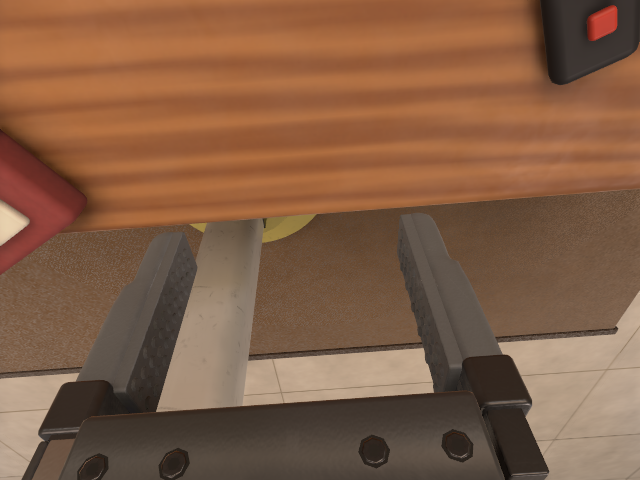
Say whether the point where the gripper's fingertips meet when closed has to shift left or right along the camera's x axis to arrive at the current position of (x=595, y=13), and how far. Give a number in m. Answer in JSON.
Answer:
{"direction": "right", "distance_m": 0.174}

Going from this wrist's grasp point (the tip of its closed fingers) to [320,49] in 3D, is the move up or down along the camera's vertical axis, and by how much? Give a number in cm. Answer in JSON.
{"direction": "up", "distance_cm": 12.8}

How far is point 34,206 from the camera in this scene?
0.955ft

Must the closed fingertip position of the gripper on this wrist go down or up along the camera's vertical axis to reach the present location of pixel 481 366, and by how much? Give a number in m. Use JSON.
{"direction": "down", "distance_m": 0.025}

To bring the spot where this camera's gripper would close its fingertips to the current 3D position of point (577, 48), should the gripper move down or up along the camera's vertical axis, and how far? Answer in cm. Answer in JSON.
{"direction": "up", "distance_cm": 12.3}

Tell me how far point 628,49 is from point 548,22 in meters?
0.06

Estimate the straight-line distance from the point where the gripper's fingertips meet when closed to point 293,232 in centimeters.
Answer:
76.4

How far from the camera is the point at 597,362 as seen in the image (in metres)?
1.39

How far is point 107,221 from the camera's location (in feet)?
1.13

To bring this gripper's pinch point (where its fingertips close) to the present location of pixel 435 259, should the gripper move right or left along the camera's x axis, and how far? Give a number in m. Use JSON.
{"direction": "right", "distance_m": 0.040}

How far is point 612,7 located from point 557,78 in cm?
4.6

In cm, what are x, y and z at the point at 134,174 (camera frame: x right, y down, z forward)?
(-15.1, -5.3, 31.5)

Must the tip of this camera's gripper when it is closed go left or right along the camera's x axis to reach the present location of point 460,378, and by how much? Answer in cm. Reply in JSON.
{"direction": "right", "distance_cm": 3.9}

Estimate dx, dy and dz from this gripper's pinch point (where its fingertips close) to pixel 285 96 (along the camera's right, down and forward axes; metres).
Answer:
(-0.016, -0.104, 0.149)

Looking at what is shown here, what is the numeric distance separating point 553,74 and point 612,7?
0.147ft

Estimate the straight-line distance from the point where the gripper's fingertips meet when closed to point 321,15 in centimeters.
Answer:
18.5

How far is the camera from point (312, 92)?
27.8 cm

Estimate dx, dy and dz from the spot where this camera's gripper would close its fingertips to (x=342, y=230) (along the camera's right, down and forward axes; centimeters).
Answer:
(6.2, -2.3, 80.0)

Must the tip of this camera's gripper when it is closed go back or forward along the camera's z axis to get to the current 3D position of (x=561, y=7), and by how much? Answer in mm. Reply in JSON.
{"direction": "forward", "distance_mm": 104}

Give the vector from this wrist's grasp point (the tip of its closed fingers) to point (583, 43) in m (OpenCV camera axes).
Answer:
(0.177, -0.126, 0.117)
